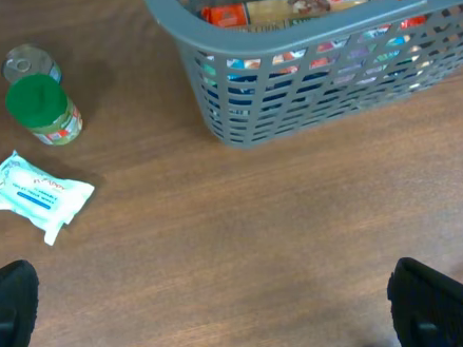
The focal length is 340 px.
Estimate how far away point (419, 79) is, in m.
0.43
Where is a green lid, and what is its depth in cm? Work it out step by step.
Pixel: (36, 95)
Edges: (15, 119), (56, 82)
Size in the image = sqrt((56 - 15)^2 + (119 - 82)^2) = 55 px
True size ≈ 6.5 cm
Depth = focal length * true size / size in the image = 340 * 6.5 / 55 = 40.2 cm
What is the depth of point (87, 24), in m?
0.56
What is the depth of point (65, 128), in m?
0.45
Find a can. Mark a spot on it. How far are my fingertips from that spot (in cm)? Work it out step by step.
Where the fingertips would meet: pixel (222, 278), depth ≈ 9.5 cm
Can: pixel (29, 61), depth ≈ 49.5 cm
Ahead = object depth - fingertip depth = 49.5 - 9.5 = 40.0 cm
Right of the fingertips ≈ -28.6 cm
Down from the fingertips ≈ -17.4 cm
Total distance = sqrt(ahead^2 + right^2 + down^2) = sqrt(40.0^2 + (-28.6)^2 + (-17.4)^2) = 52.2 cm
